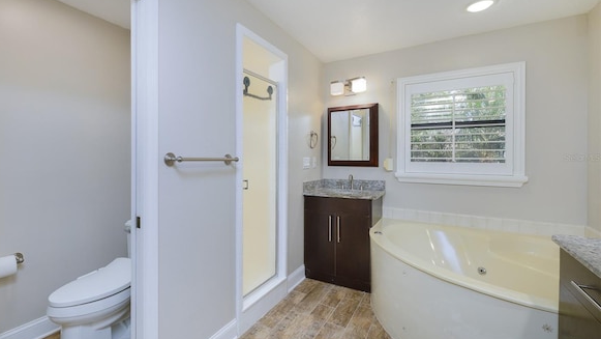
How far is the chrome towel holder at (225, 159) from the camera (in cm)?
146.4
